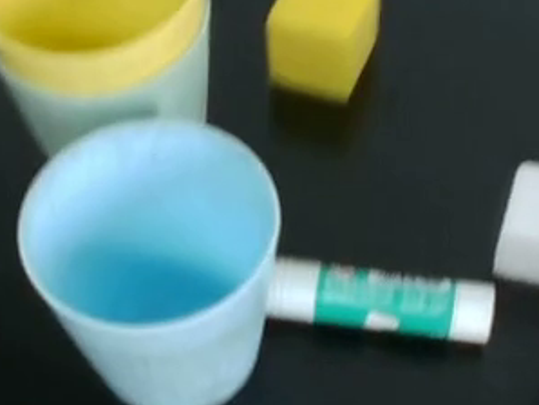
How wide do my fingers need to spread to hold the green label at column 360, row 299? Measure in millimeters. Maybe 20 millimeters.
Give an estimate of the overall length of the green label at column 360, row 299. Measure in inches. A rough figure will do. That's around 2 inches.
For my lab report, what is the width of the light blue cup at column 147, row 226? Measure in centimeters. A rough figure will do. Somewhere near 7 centimeters.
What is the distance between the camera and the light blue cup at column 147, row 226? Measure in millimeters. About 376 millimeters from the camera.
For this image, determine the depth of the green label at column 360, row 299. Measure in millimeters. That's 390 millimeters.
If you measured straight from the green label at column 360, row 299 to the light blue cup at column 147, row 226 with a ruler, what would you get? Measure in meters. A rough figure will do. The distance is about 0.08 meters.
